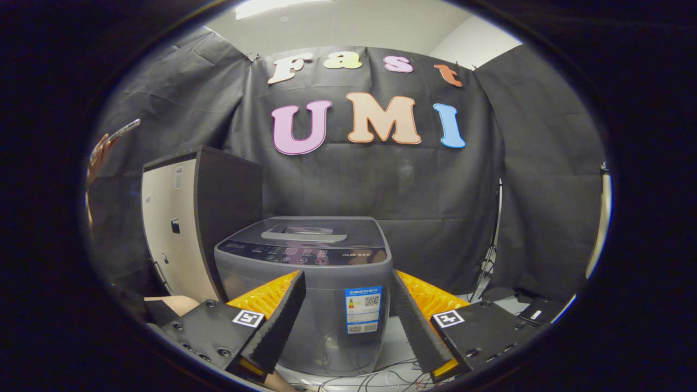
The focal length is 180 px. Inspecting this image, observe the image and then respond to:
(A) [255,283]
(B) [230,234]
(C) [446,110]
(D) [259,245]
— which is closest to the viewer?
(A) [255,283]

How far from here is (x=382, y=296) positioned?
0.860 feet

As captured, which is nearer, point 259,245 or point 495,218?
point 259,245

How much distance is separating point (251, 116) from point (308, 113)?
0.334 meters

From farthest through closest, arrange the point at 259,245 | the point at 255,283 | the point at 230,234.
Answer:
1. the point at 230,234
2. the point at 259,245
3. the point at 255,283

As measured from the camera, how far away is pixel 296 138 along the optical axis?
750 millimetres

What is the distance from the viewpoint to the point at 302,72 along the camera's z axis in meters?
0.727

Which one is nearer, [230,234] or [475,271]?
[230,234]

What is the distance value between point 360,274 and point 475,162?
0.855 meters

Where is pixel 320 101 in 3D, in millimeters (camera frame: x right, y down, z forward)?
(-131, -506, 720)

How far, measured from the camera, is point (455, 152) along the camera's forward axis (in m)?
0.738

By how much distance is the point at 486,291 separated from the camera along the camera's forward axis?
2.436 ft

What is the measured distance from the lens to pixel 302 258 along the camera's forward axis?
0.931 feet

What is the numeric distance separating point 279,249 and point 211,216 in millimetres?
177

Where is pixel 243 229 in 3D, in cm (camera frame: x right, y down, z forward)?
(-28.9, 10.3, 42.6)

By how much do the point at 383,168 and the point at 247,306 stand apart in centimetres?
72.9

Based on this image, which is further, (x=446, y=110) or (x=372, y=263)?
(x=446, y=110)

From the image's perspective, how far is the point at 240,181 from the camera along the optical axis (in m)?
0.438

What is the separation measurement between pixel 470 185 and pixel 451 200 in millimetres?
145

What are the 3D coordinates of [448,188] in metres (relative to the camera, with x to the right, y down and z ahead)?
(0.461, -0.045, 0.741)

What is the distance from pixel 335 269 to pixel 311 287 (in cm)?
5.5

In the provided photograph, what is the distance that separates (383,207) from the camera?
0.746 m

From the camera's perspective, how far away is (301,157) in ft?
2.485
